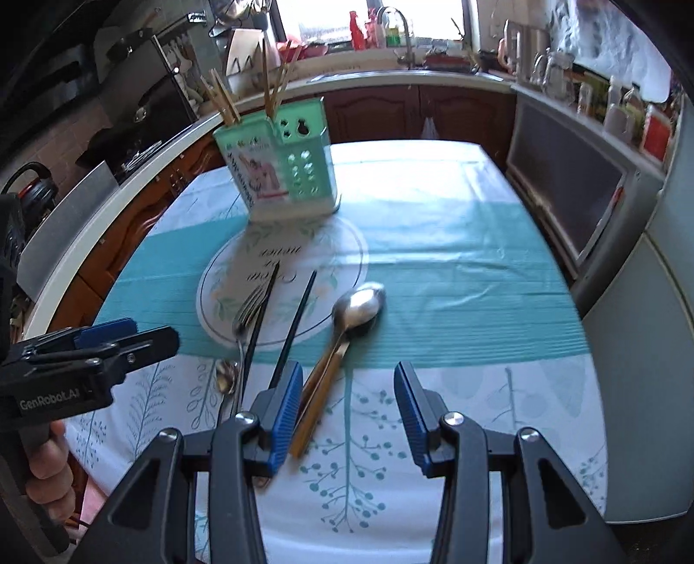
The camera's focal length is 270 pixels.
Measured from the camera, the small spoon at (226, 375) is 20.7 cm away.
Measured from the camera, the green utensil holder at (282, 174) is 27.9 cm away.
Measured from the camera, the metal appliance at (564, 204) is 51.1 cm away.
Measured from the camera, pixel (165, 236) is 38.2 cm away.
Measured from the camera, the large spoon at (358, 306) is 21.7 cm away.
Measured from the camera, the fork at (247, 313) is 24.9 cm away.
